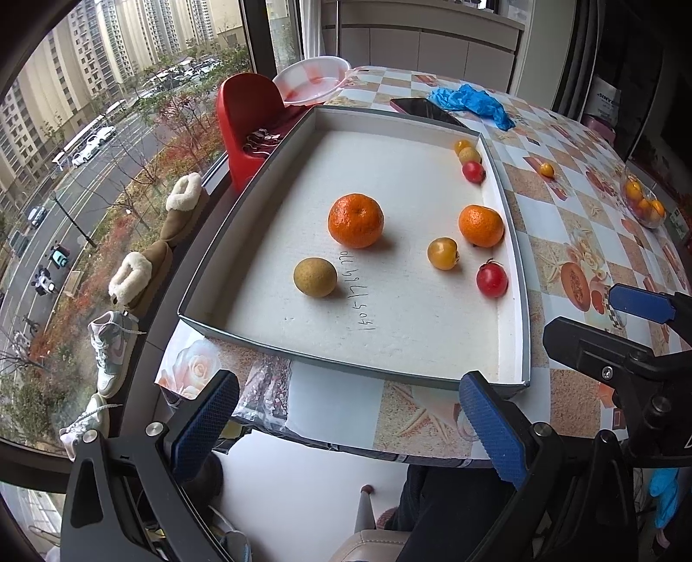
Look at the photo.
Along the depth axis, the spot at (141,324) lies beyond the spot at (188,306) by 0.44 meters.
